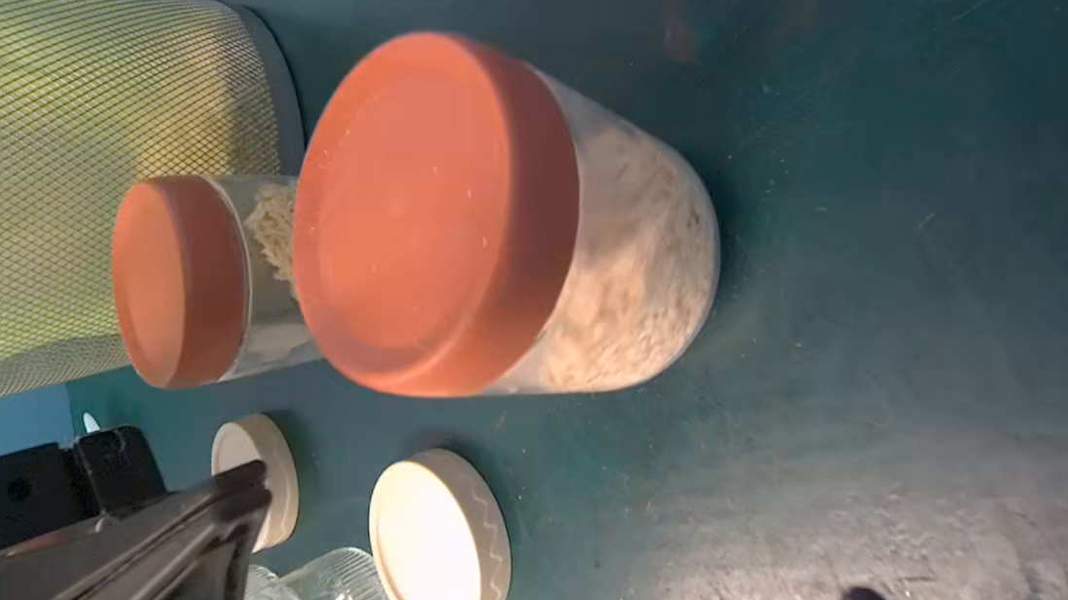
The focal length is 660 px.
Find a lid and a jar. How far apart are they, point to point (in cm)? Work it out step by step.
Lid: at (438, 183), depth ≈ 14.8 cm
Jar: at (503, 232), depth ≈ 13.7 cm
Offset across the image ≈ 1.8 cm
Depth offset = 14.8 - 13.7 = 1.1 cm
Straight-line distance = √(offset across the image² + depth offset²) = √(1.8² + 1.1²) = 2.1 cm
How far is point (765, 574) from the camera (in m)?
0.219
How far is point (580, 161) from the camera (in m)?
0.154
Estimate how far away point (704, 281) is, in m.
0.211
